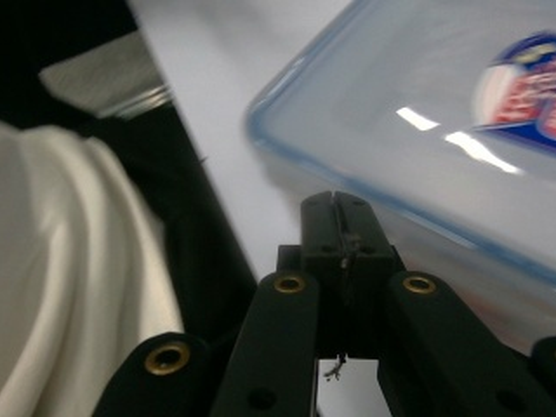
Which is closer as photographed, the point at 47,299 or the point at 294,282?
the point at 294,282

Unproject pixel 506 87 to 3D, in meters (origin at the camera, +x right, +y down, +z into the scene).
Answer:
(0.127, -0.067, 0.203)

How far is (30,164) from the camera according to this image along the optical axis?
0.750 feet

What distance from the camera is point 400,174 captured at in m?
0.19

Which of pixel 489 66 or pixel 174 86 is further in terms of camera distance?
pixel 174 86

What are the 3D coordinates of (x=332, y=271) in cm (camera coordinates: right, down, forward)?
(1.1, 1.3, 7.7)

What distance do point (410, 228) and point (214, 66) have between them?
0.18m

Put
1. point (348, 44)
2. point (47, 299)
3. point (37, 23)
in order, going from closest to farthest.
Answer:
point (47, 299), point (348, 44), point (37, 23)

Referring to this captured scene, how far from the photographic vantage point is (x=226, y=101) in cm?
24.5

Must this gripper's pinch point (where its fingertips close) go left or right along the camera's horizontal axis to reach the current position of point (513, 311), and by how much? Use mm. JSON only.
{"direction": "right", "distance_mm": 81}

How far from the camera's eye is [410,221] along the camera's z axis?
171 mm

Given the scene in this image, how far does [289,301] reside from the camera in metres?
0.07

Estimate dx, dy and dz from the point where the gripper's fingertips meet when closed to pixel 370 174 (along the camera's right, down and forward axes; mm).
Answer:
(34, -26, 80)

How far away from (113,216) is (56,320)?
0.07 metres

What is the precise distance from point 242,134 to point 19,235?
12.7 cm

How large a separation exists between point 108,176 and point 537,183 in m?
0.25

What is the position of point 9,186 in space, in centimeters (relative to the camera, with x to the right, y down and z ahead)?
(-14.5, -1.2, 20.9)

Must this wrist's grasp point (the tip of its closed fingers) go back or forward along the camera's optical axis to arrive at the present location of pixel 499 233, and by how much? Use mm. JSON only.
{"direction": "forward", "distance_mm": 49}

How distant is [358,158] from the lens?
0.653ft

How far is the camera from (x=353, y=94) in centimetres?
22.5

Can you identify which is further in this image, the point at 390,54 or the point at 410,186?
the point at 390,54

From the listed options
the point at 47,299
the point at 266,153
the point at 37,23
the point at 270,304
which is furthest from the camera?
the point at 37,23

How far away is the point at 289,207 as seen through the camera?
0.19m

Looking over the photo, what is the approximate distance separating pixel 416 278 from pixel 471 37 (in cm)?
22.0

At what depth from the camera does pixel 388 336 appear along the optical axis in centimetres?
6.9

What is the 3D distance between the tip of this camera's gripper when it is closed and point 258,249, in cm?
7.6

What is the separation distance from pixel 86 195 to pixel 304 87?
0.483 feet
